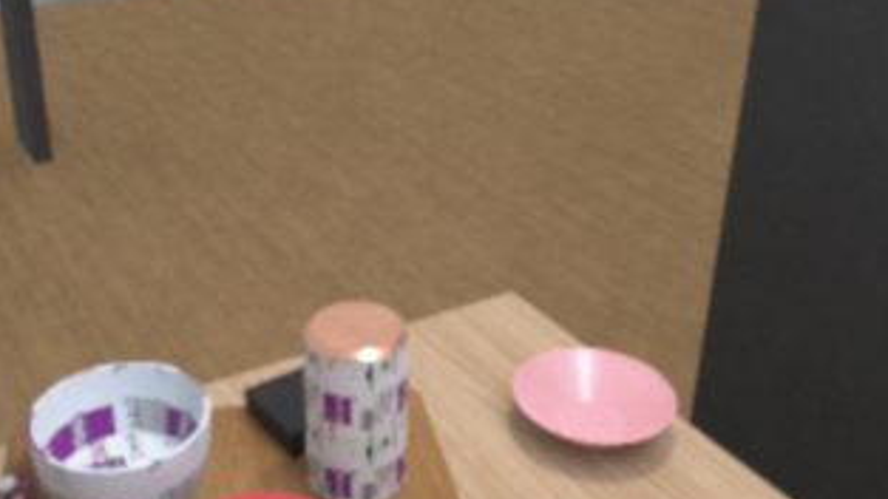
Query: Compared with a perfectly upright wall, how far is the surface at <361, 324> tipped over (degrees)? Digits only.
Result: 90
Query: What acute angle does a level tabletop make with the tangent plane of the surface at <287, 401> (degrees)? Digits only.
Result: 0
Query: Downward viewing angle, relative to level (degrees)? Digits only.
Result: 28
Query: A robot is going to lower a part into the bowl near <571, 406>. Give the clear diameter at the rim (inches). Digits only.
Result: 4
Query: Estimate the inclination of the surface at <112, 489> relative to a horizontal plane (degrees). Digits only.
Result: 86
